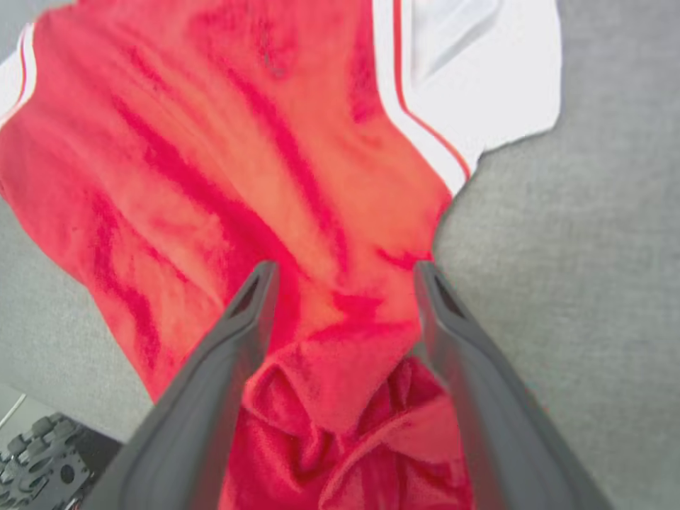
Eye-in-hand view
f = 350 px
the spot at pixel 608,138 distance from the spot at pixel 612,154 (cm): 0.8
depth at the spot at pixel 422,485 (cm): 15.9
distance the spot at pixel 290,334 to the spot at pixel 232,178 (cm): 8.9
est. distance the spot at pixel 632,90 to the spot at pixel 640,173 (cm): 4.2
